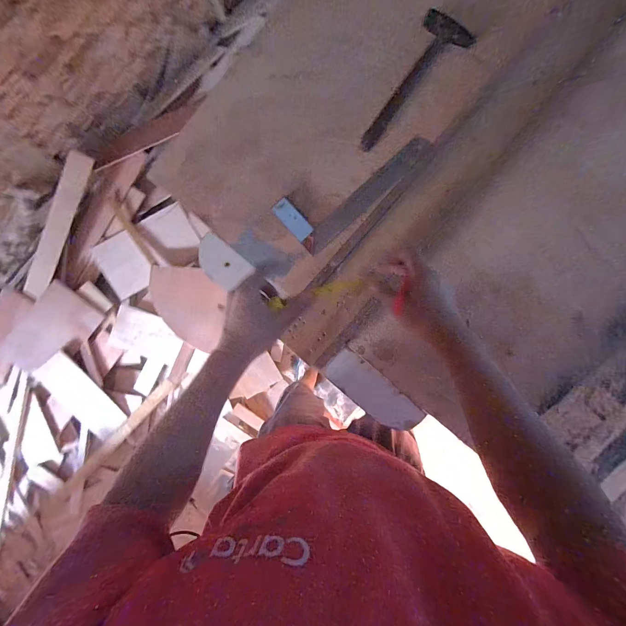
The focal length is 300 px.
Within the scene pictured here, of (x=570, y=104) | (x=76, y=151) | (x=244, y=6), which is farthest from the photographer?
(x=244, y=6)

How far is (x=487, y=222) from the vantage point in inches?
21.85

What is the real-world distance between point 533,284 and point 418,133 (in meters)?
0.354

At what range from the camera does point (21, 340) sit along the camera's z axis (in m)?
1.299

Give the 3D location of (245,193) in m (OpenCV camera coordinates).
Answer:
(-0.134, -0.237, 0.599)

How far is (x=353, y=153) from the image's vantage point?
594 millimetres

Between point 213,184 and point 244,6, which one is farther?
point 244,6

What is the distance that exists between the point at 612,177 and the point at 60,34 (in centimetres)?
161.3

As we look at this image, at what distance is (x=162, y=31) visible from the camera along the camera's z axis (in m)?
1.253

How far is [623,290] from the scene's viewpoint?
530 millimetres

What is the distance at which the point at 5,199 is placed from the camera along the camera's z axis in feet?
3.953

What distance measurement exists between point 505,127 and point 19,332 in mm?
1811

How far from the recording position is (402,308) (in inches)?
22.89

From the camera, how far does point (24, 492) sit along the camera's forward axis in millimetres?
1442

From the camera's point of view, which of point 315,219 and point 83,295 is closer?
point 315,219

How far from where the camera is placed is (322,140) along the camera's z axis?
1.981 feet

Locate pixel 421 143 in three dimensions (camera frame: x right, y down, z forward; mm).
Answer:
(208, -326, 581)

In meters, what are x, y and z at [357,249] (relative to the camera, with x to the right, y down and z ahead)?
(0.083, -0.118, 0.561)

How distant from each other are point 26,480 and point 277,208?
184.2cm

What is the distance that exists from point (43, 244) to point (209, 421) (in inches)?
55.69

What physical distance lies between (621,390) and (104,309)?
1704mm

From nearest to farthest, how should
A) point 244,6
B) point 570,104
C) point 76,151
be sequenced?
point 570,104, point 76,151, point 244,6
